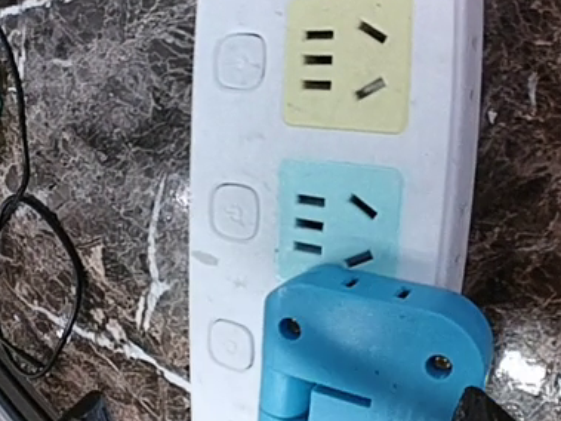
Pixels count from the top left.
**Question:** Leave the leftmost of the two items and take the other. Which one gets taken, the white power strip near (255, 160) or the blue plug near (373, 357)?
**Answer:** The blue plug.

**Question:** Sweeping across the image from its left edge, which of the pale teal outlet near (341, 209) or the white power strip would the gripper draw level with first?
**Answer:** The white power strip.

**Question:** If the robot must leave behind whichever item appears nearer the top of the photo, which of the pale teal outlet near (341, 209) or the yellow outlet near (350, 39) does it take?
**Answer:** The pale teal outlet.

